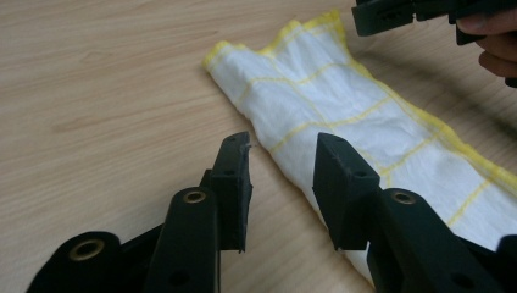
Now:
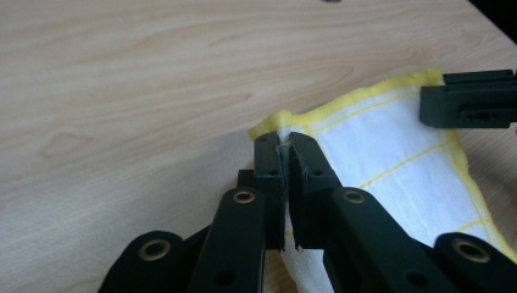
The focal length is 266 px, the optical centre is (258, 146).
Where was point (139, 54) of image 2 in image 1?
[137, 13]
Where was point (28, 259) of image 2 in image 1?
[83, 106]
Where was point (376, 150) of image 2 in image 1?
[303, 45]
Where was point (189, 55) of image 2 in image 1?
[171, 12]
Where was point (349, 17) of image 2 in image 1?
out of view
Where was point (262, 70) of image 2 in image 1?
[225, 18]
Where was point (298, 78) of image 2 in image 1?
[252, 22]
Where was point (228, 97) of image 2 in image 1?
[201, 32]
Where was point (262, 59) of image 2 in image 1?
[225, 12]
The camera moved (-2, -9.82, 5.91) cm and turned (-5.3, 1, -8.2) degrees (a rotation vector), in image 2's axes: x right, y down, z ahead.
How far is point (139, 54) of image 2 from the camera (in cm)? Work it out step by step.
In image 1: (137, 13)
Lens distortion: small
With the camera's turn undone = (137, 13) rotated by (5.3, -1, 8.2) degrees = (148, -38)
Disparity in y = -38 - 54 = -92 px
Pixels from centre = -38 - 146 = -184 px
Depth = (focal length × move down - pixels from centre × move ahead) / disparity = (266 × (-9.82) - (-184) × 5.91) / (-92) = (-2612.12 - (-1087.44)) / (-92) = -1524.68 / (-92) = 16.6 cm
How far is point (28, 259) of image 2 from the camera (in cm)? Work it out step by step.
In image 1: (83, 106)
Lens distortion: small
With the camera's turn undone = (83, 106) rotated by (5.3, -1, 8.2) degrees = (82, 54)
Disparity in y = 54 - 259 = -205 px
Pixels from centre = 54 - 146 = -92 px
Depth = (focal length × move down - pixels from centre × move ahead) / disparity = (266 × (-9.82) - (-92) × 5.91) / (-205) = (-2612.12 - (-543.72)) / (-205) = -2068.4 / (-205) = 10.1 cm
